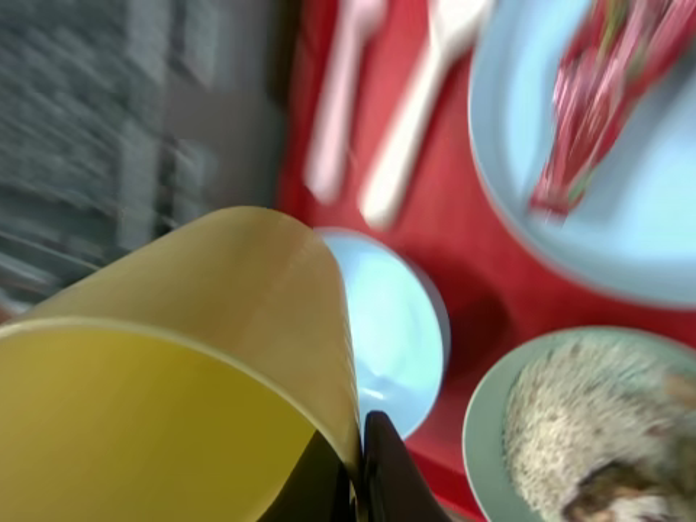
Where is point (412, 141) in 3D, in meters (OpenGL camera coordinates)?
(0.036, 0.067, -0.263)

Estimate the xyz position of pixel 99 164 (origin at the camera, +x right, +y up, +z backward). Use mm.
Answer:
(-216, 84, -409)

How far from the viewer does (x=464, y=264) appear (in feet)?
0.858

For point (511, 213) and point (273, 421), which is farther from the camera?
point (511, 213)

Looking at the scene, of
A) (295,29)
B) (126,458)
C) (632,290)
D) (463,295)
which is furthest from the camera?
(295,29)

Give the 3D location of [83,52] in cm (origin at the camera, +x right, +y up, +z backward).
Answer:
(-22.8, 17.9, -40.5)

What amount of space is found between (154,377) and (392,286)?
16.7cm

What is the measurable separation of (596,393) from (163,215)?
243 mm

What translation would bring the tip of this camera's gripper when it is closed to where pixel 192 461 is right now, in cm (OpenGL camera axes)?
(-4.2, -1.8, -2.9)

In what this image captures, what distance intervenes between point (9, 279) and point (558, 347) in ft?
1.290

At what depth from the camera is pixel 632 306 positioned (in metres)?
0.221

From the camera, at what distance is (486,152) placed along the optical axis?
0.779ft

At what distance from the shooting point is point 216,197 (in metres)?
0.288

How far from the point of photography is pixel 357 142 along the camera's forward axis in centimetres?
29.0

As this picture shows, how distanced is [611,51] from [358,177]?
0.478 ft

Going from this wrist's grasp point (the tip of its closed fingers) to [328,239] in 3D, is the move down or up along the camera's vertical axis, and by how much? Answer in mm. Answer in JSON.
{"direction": "up", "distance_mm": 46}

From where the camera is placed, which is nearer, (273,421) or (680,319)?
(273,421)

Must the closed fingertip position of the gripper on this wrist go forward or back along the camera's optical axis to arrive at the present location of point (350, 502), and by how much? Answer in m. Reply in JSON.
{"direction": "back", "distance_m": 0.025}

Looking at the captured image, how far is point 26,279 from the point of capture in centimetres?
37.3

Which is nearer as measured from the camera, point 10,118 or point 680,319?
point 680,319

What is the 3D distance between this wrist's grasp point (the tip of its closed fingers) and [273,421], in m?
0.040

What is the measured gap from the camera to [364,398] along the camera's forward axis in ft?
0.951

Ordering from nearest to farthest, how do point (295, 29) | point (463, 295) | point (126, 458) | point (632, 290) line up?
point (126, 458) < point (632, 290) < point (463, 295) < point (295, 29)

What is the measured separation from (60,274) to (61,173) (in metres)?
0.106

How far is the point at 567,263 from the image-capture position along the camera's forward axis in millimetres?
220

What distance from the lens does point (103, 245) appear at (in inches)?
16.43
